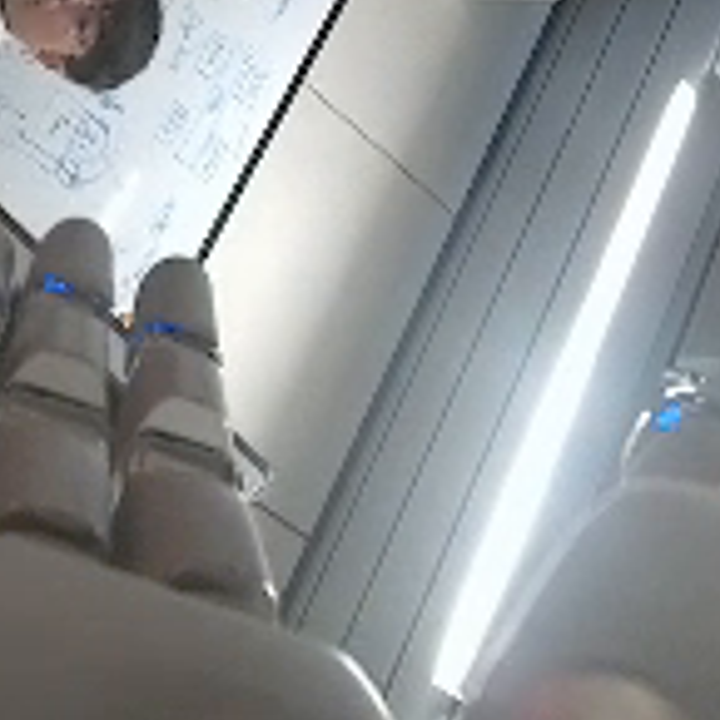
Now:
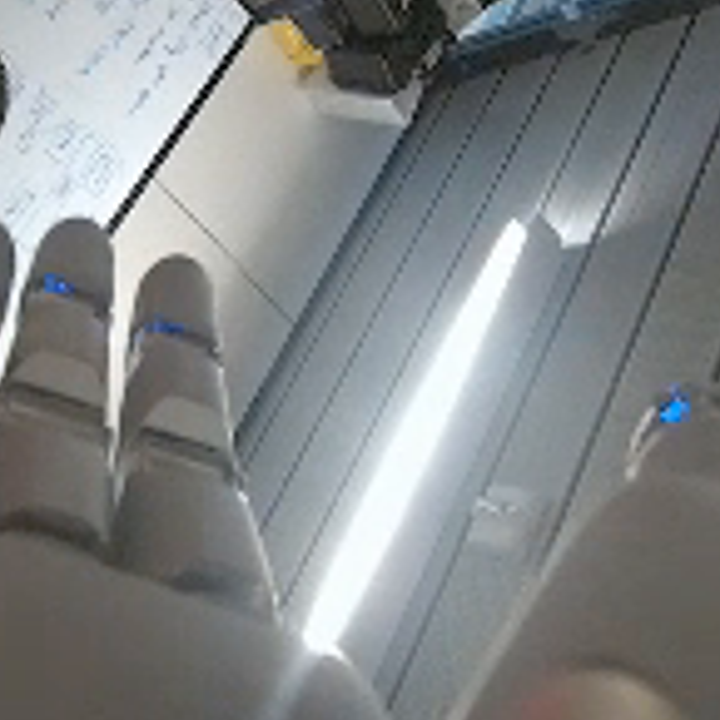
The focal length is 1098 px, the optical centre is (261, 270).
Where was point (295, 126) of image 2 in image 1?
[441, 13]
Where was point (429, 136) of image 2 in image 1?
[583, 4]
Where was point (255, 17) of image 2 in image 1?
out of view
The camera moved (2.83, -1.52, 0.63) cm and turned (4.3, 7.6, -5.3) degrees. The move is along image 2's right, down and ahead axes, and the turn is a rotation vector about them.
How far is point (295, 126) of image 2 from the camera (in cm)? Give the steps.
In image 1: (441, 13)
Lens distortion: small, but non-square pixels can throw off triangulation
Depth by eye ≈ 230.3 cm
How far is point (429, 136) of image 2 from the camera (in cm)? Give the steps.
In image 1: (583, 4)
Lens distortion: small, but non-square pixels can throw off triangulation
Depth by eye ≈ 245.5 cm
